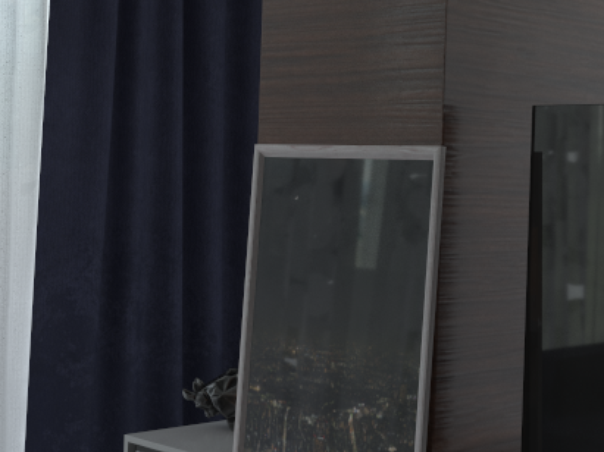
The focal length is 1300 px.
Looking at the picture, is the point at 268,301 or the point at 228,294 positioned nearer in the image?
the point at 268,301

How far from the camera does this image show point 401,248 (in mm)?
2510

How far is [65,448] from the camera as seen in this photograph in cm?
391

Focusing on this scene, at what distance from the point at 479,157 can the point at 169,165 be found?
174 centimetres

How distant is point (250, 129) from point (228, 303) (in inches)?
23.4

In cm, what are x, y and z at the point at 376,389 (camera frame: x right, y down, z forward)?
(14, 32, 254)

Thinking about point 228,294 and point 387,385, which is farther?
point 228,294

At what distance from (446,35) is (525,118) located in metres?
0.30

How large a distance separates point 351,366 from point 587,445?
1.53 ft

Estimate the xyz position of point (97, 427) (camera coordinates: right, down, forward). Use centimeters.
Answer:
(-64, 63, 407)

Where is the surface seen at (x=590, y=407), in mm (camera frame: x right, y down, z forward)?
(523, 329, 2422)

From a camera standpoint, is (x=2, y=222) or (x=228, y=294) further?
(x=228, y=294)

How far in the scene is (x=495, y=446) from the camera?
263 centimetres

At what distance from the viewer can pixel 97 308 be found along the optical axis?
394cm

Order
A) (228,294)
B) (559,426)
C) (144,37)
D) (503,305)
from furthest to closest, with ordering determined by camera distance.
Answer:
1. (228,294)
2. (144,37)
3. (503,305)
4. (559,426)

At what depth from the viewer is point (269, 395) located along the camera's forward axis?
8.98 ft

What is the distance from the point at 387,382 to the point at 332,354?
15cm

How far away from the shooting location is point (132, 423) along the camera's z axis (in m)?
4.09

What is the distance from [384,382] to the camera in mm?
2524

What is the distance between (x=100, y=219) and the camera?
3921 millimetres

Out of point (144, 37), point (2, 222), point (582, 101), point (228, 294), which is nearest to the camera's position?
point (582, 101)

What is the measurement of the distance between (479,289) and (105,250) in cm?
176

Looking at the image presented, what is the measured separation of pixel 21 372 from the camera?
3841 millimetres
